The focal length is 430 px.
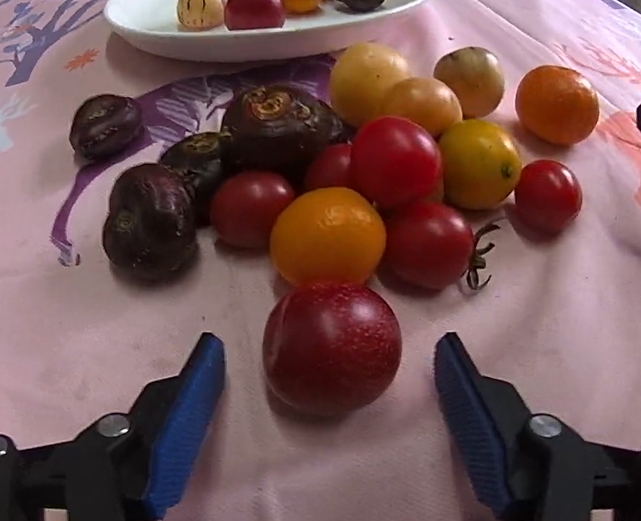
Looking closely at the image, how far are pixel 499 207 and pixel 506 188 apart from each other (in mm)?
21

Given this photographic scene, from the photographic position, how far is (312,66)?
0.819ft

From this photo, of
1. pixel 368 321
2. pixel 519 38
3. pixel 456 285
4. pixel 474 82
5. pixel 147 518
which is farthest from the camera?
pixel 519 38

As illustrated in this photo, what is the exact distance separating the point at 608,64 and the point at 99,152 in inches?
14.55

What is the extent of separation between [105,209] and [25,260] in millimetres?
45

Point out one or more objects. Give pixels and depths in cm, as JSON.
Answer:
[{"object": "dark red plum", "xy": [333, 347], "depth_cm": 10.2}, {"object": "plate", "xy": [167, 38], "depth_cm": 20.9}]

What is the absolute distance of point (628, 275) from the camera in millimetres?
144

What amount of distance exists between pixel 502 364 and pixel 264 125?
0.371ft

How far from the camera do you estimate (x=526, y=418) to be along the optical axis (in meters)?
0.079

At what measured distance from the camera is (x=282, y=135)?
147 millimetres

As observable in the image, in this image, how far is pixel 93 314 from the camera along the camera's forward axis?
0.144 m

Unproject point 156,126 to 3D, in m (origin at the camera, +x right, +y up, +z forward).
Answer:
(-0.090, 0.072, 0.216)

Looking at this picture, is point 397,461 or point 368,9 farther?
point 368,9

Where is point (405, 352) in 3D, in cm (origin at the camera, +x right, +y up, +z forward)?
(2.7, -3.0, 13.5)

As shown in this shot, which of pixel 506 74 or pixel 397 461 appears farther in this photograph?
pixel 506 74

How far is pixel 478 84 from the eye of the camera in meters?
0.191

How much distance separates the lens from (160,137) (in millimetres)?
210

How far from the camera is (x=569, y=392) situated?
0.374ft
